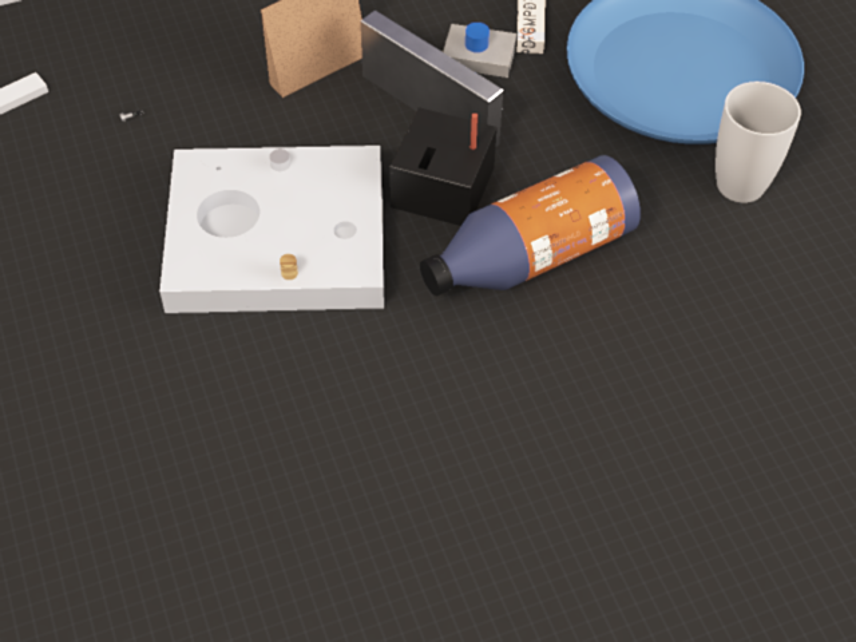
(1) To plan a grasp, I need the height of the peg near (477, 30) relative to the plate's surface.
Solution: 1.6cm.
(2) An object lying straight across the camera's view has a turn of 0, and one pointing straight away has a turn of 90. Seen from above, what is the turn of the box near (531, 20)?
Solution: 87°.
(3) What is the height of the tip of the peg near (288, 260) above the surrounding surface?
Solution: 1.7cm.
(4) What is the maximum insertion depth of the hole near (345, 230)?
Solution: 0.7cm.
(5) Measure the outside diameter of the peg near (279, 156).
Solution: 1.7cm.
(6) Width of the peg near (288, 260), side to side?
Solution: 1.3cm.
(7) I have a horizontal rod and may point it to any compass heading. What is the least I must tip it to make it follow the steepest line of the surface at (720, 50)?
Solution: 0°.
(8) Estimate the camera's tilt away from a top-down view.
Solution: 36°.
